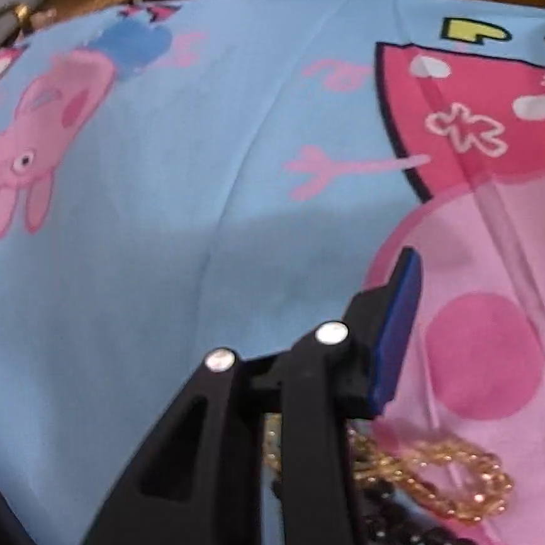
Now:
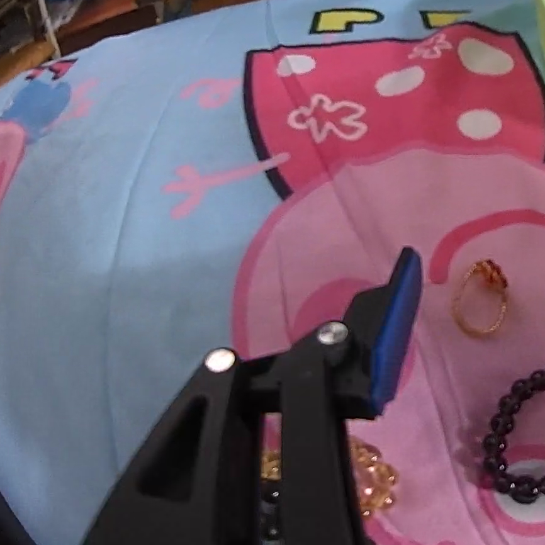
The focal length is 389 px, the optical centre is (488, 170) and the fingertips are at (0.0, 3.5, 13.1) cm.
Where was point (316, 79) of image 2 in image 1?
[452, 87]
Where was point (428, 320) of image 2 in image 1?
out of view
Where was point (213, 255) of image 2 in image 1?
[339, 245]
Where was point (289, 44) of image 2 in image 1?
[422, 45]
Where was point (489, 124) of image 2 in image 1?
out of view
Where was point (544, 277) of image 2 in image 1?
out of view
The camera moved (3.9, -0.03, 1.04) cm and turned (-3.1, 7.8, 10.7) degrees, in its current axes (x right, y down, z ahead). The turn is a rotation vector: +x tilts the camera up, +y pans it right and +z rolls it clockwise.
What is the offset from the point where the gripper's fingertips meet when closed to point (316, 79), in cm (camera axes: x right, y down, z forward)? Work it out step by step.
Match in image 1: (452, 87)
Lens distortion: too large to triangulate
Depth ≈ 20.5 cm
Right of the camera ≈ -10.0 cm
Down from the camera ≈ -5.2 cm
Offset = (right, down, depth) − fingertips = (-10.0, -5.2, 20.5) − (0.0, 3.5, 13.1) = (-10.0, -8.7, 7.4) cm
Between the fingers? no
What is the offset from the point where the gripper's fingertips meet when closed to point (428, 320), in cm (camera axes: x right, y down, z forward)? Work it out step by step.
Match in image 1: out of view, so can't triangulate
Depth ≈ 12.7 cm
Right of the camera ≈ -2.1 cm
Down from the camera ≈ 5.2 cm
Offset = (right, down, depth) − fingertips = (-2.1, 5.2, 12.7) − (0.0, 3.5, 13.1) = (-2.1, 1.7, -0.4) cm
Between the fingers? maybe
